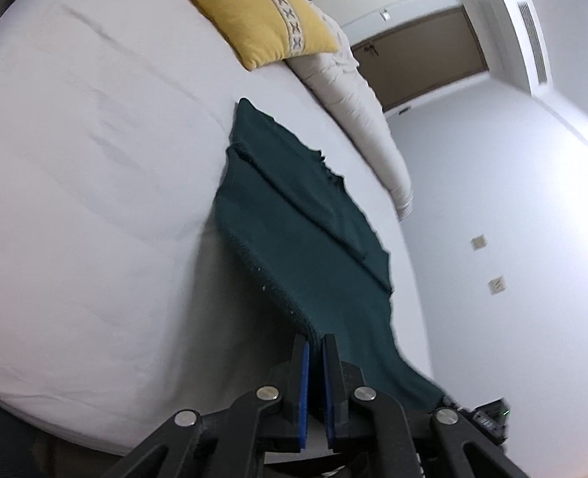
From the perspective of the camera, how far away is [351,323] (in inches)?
15.69

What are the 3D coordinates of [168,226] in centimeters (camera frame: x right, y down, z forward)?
(-11.1, -1.3, 22.0)

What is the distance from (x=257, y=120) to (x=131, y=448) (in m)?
0.45

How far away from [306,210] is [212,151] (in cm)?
17.5

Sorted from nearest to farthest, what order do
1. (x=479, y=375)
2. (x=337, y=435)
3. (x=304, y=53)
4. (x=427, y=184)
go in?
(x=337, y=435) < (x=304, y=53) < (x=479, y=375) < (x=427, y=184)

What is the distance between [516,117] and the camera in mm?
1623

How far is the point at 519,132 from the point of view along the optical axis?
5.093ft

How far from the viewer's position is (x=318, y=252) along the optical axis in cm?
41.1

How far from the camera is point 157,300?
0.604 feet

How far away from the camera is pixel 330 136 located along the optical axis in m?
0.79

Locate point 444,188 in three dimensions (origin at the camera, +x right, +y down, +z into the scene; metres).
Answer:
(1.157, -0.420, 1.836)

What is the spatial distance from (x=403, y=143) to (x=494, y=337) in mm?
1972

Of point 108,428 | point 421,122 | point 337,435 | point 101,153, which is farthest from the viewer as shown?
point 421,122

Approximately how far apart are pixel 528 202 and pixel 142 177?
2.06 metres

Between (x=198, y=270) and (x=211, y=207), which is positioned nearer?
(x=198, y=270)

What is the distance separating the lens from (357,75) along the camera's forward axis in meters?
1.15

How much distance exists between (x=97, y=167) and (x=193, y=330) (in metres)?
0.16

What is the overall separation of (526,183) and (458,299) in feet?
3.42

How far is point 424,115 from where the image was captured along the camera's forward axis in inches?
94.89

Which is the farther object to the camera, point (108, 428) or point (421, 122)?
point (421, 122)

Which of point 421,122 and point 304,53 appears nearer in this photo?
point 304,53

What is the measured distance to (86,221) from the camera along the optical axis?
0.16 meters

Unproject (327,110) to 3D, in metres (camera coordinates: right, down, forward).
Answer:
(0.118, -0.482, 0.919)
